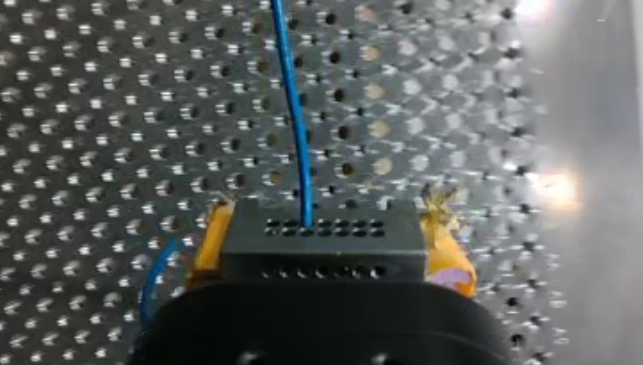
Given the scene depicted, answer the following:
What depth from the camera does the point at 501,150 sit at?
29.1cm

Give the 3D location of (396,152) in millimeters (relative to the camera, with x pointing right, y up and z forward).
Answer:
(42, 17, 297)

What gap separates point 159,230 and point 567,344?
0.779 feet

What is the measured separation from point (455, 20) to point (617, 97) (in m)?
0.095

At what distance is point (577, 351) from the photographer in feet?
0.960

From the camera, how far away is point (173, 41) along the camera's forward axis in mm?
302

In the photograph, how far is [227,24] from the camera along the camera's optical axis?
297mm

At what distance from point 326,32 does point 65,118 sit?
0.155m

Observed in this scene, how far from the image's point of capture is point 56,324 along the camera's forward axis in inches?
12.38

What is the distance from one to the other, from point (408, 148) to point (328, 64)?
6.3cm

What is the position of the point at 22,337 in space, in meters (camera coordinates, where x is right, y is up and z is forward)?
(-0.177, -0.092, 0.317)

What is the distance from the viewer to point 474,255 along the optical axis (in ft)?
0.974

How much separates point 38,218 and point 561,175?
0.966ft

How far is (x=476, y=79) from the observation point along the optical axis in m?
0.290

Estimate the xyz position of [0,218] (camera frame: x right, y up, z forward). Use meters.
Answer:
(-0.185, -0.021, 0.313)

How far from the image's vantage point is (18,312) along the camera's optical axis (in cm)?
31.6

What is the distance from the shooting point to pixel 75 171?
0.308 m

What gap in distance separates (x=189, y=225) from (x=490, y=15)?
201 mm
